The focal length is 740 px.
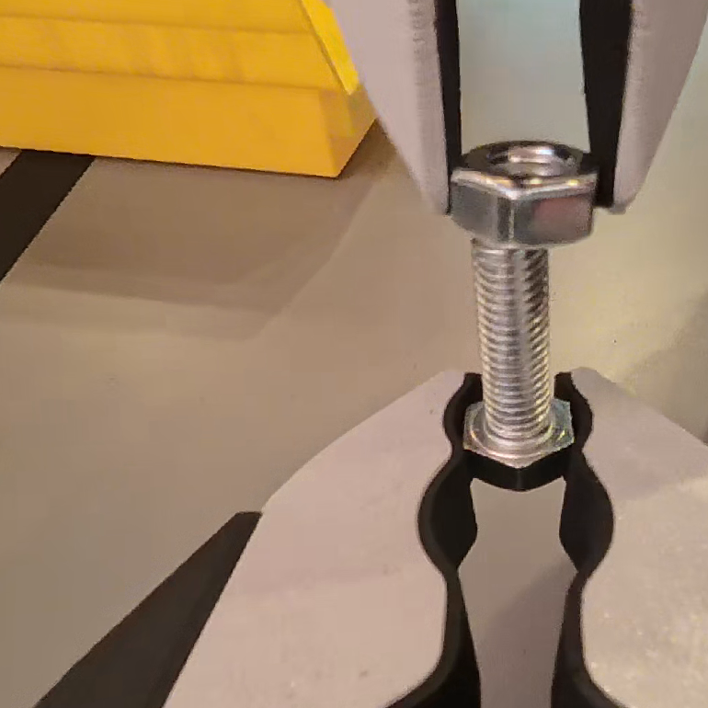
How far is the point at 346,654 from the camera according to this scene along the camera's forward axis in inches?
2.90

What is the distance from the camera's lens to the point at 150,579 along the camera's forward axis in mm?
259

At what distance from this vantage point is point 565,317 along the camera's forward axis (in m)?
0.314

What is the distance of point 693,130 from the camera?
0.406 meters

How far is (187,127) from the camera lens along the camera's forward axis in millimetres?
434

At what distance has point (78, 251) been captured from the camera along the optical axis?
0.414m

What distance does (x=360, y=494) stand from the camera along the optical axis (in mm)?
97

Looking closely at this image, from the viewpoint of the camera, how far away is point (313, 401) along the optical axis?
306 mm

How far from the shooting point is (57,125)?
46.7 centimetres
